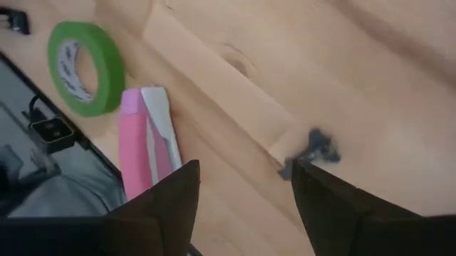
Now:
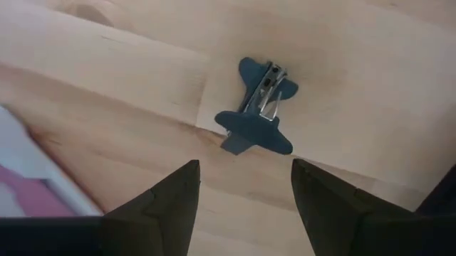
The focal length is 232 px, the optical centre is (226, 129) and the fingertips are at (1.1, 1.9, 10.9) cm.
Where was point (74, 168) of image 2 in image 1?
[179, 139]
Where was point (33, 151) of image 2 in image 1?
[170, 122]
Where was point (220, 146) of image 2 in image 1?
[277, 171]
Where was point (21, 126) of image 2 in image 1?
[168, 104]
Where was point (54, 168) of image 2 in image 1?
[173, 135]
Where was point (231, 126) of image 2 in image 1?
[289, 163]
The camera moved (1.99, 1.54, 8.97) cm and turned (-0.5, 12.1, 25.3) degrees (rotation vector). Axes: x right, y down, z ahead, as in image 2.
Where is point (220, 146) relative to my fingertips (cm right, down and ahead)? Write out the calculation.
Same point in image 1: (277, 171)
Lens distortion: small
Corrected for the turn = (277, 171) rotated by (0.5, -12.1, -25.3) degrees = (241, 153)
Shift in x = 241 - 220 = 21 px
Pixels from centre = 241 - 226 = 15 px
Depth = (focal length · move right - pixels from centre · move ahead) / shift = (232 · 1.99 - 15 · 8.97) / 21 = (461.68 - 134.55) / 21 = 327.13 / 21 = 15.6 cm
Right of the camera = (x - centre x) · depth / focal length = (220 - 226) · 15.6 / 232 = -0.4 cm
Down from the camera = (y - centre y) · depth / focal length = (146 - 129) · 15.6 / 232 = 1.1 cm
Offset = (right, down, depth) - fingertips = (-0.4, 1.1, 15.6) - (1.1, 1.9, 10.9) = (-1.5, -0.8, 4.7) cm
Would closing now pinch that exact spot? no
